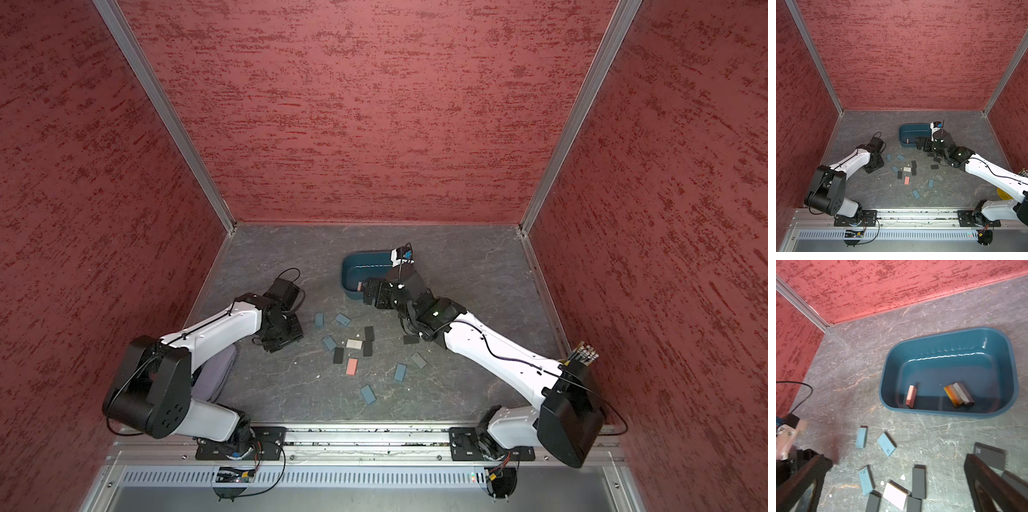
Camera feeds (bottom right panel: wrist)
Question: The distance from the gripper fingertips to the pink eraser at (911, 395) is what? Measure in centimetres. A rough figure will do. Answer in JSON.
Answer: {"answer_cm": 23}

